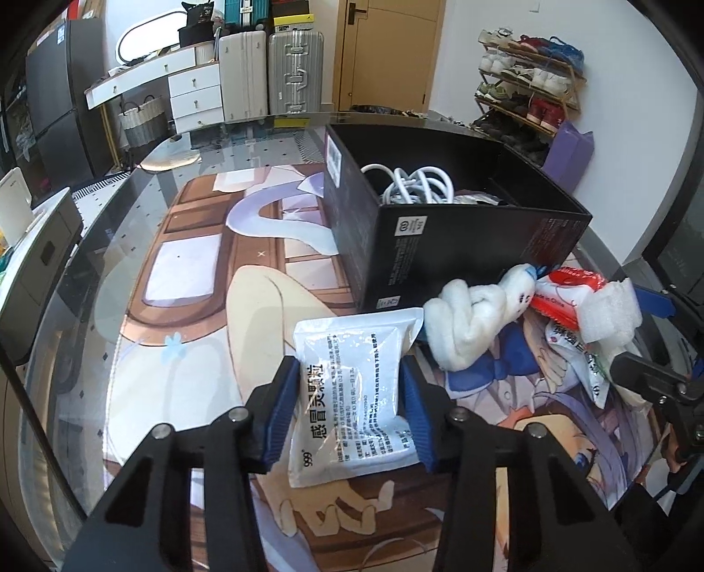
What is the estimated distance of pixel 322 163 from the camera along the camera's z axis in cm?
28.0

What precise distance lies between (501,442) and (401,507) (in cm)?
5.9

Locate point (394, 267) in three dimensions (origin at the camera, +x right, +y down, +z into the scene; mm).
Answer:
(21, -12, 124)

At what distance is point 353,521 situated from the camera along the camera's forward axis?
8.5 centimetres

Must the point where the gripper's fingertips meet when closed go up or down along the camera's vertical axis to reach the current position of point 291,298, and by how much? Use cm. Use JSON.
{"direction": "up", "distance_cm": 3.2}

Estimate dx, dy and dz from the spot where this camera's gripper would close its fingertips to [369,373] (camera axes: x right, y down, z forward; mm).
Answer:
(9, 1, -15)

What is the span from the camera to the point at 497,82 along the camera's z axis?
46.27 inches

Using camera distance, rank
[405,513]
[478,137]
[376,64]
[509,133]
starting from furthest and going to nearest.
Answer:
[376,64], [509,133], [478,137], [405,513]

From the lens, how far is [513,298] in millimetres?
135

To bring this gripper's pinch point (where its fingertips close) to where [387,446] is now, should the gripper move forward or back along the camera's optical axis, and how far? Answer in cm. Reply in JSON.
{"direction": "back", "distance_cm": 2.9}

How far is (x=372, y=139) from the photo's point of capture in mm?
180

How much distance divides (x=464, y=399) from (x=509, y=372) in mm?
37

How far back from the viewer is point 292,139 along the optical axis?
13.47 inches

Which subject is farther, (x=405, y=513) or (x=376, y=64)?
(x=376, y=64)

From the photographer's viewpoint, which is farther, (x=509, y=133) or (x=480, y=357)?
(x=509, y=133)

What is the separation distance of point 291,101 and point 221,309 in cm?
178.4

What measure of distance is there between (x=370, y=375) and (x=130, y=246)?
22.9 centimetres

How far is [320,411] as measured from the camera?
0.11 m

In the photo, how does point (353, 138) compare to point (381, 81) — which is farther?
point (381, 81)

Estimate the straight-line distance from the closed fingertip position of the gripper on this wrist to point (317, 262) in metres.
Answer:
0.08

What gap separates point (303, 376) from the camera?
0.12 metres

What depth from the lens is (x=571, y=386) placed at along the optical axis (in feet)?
0.42

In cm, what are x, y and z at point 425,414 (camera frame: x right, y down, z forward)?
(2.4, 4.0, 7.9)

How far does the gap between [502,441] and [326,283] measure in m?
0.13

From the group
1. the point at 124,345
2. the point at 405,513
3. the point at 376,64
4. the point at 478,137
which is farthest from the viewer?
the point at 376,64

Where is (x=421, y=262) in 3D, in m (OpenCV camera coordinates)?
(0.034, -0.015, 0.125)

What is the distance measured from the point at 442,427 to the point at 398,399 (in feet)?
0.13
